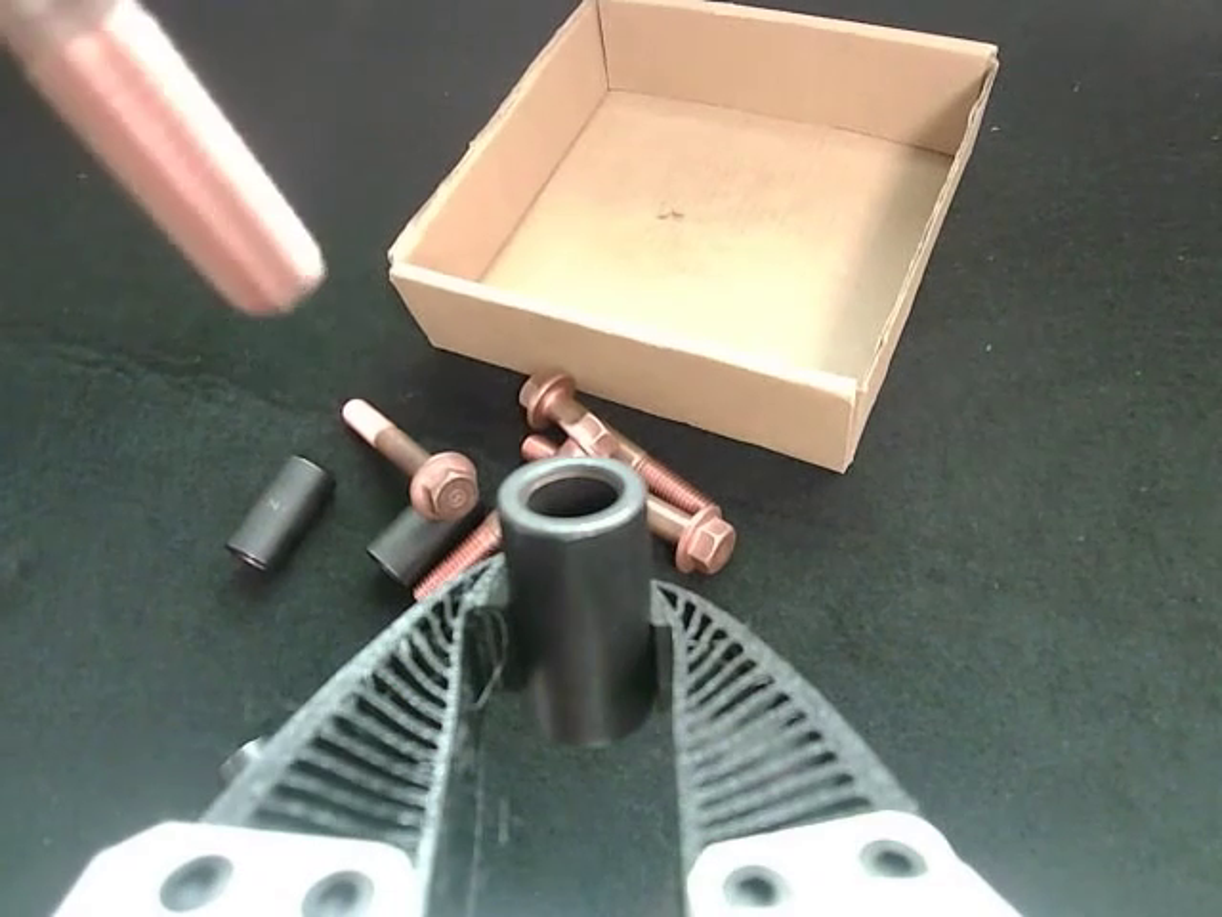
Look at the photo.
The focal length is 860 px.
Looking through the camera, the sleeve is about twelve centimetres away.
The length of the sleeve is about four centimetres.
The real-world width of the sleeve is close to two centimetres.
